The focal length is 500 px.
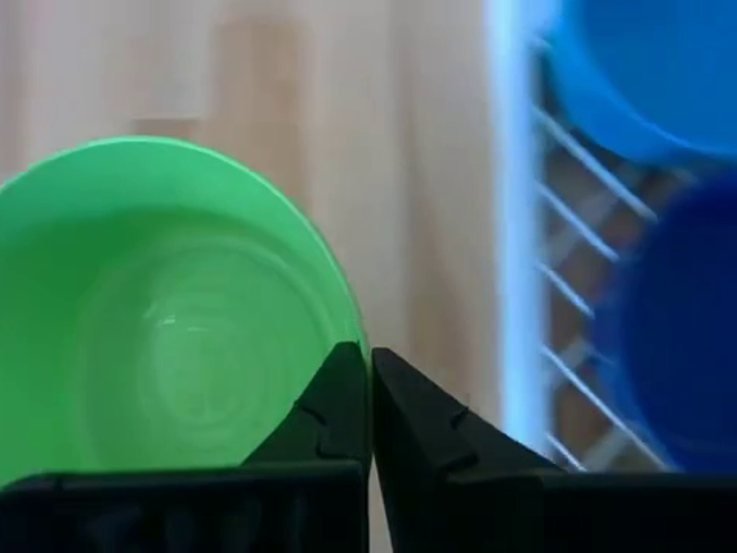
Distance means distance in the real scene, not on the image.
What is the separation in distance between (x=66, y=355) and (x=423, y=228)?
0.501ft

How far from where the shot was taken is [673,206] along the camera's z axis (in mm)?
194

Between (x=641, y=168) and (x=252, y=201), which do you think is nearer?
(x=252, y=201)

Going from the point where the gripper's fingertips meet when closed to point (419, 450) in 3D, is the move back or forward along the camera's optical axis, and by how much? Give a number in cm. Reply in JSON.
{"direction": "back", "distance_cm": 4.3}

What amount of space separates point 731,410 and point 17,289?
10.07 inches

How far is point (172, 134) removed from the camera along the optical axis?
0.746ft

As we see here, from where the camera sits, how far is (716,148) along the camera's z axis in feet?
0.578

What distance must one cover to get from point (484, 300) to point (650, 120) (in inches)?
3.65

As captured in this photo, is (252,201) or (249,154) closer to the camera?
(252,201)

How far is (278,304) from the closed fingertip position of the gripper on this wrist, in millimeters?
37

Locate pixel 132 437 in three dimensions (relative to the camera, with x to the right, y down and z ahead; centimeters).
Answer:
(-6.6, 4.5, 13.4)

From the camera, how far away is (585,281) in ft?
0.724

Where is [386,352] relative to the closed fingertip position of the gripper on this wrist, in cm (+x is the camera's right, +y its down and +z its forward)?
(0.3, -0.5, -0.8)

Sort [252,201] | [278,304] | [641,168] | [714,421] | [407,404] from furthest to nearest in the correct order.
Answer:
[641,168], [714,421], [278,304], [252,201], [407,404]

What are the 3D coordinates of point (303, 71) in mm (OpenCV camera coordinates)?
(-32, -97, 235)

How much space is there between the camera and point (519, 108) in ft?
0.740

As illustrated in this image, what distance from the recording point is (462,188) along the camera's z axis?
23.3 centimetres

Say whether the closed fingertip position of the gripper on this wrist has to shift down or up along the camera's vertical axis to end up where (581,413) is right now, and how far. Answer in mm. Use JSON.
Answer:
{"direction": "down", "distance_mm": 37}

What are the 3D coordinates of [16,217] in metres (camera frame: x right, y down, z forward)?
(-0.085, -0.014, 0.112)

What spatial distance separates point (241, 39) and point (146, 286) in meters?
0.153

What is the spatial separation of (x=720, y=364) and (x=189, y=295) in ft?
0.688

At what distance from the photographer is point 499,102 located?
0.780ft

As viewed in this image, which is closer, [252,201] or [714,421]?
[252,201]

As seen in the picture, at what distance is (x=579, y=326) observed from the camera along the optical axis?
0.717 feet

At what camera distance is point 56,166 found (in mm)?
108

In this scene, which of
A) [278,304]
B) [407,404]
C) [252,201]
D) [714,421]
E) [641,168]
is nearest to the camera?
[407,404]

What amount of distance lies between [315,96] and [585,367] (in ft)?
0.556
